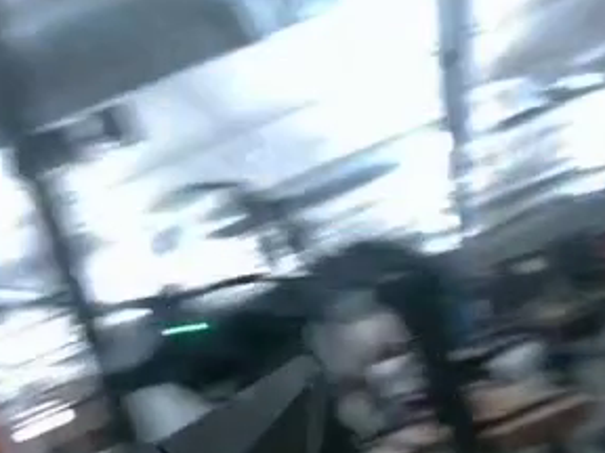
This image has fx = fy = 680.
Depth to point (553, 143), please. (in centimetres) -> 396
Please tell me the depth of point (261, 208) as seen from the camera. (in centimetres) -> 393
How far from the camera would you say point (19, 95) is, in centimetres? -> 333
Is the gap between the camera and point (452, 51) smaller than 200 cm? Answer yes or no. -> no
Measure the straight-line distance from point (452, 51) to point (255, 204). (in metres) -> 1.36
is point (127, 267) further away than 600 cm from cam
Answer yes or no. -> no
